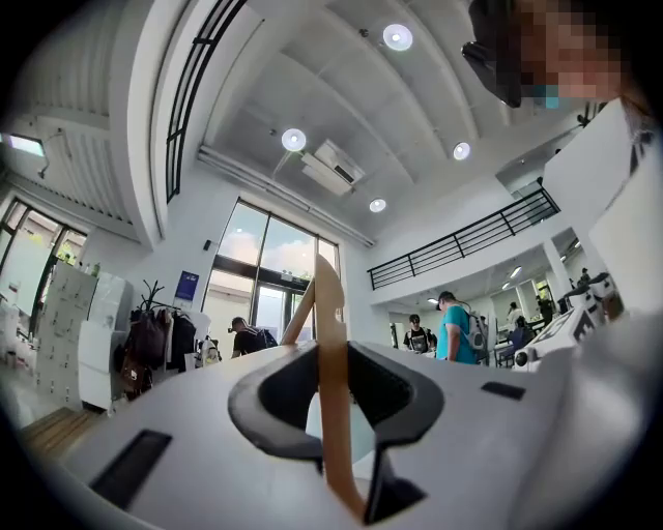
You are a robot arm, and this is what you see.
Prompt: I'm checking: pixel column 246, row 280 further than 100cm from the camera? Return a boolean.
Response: True

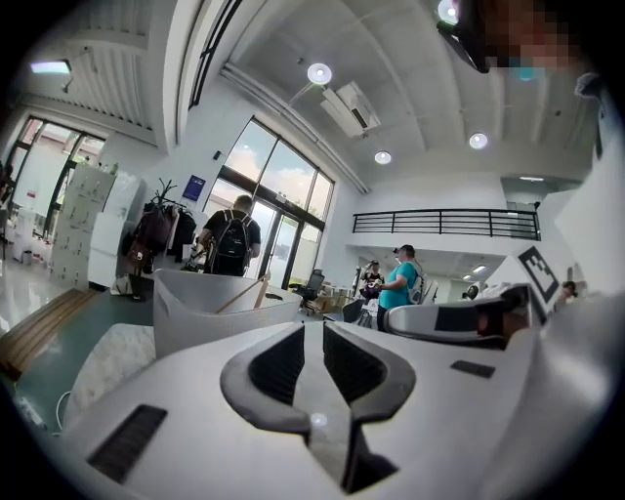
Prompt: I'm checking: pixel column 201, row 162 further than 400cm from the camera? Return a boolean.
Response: False

